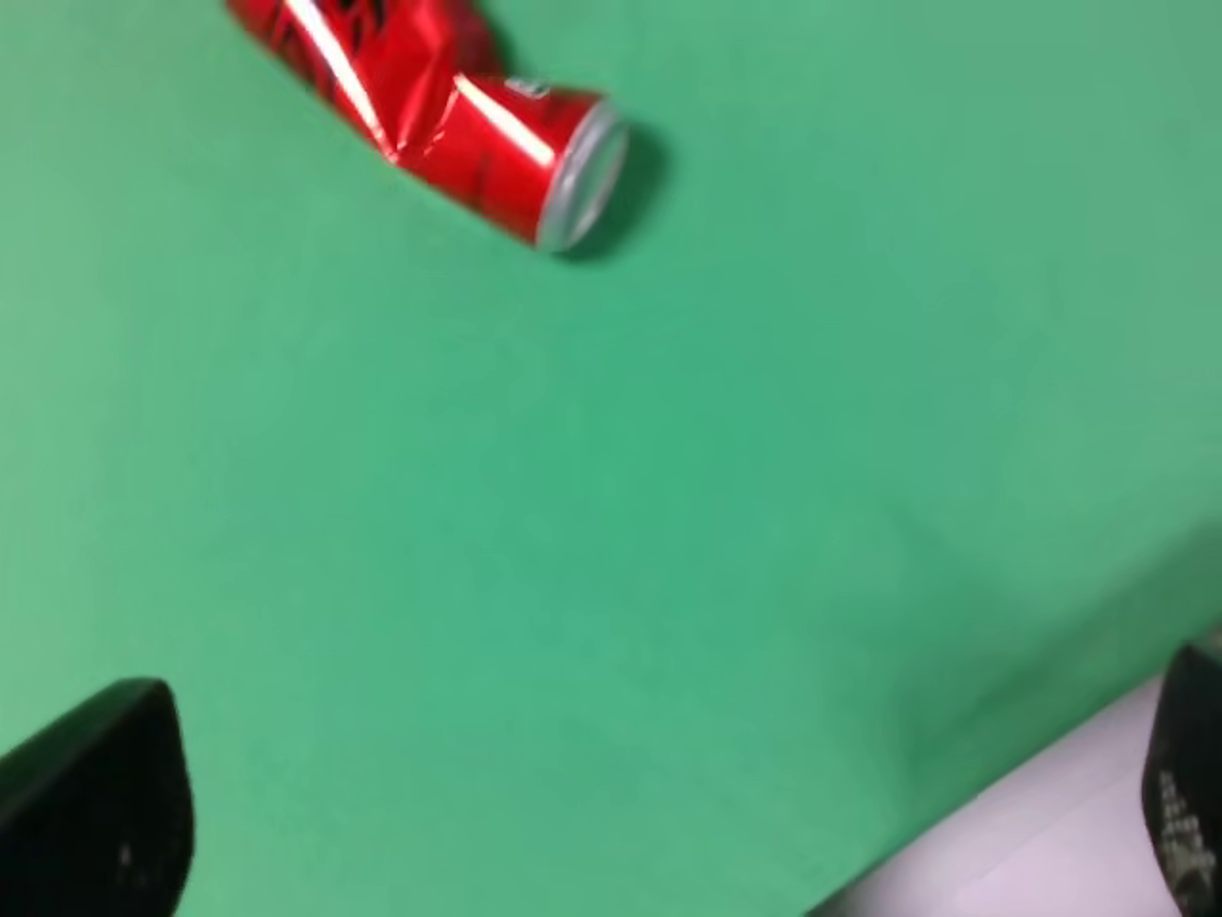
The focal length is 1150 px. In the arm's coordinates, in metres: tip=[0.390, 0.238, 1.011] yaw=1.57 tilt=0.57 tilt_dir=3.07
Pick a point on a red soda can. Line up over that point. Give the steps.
Red soda can: at (524, 151)
Going straight down, the gripper lands at: (596, 683)
Error right in the image ≈ -0.024 m
Error up in the image ≈ 0.172 m
Image right, in the arm's axes = (cos(yaw), sin(yaw)) = (cos(1.57), sin(1.57)) = (0.001, 1.000)
Image up, in the arm's axes = (-sin(yaw), cos(yaw)) = (-1.000, 0.001)
Move = error right × image right + error up × image up = -0.024 × (0.001, 1.000) + 0.172 × (-1.000, 0.001) = (-0.172, -0.024) m
New position = tip + move = (0.390, 0.238) + (-0.172, -0.024) = (0.218, 0.214) m
Length of the move = √((-0.172)² + (-0.024)²) = 0.174 m
Lined up before moving (within 0.02 m)? 0.174 ≥ 0.02, so no
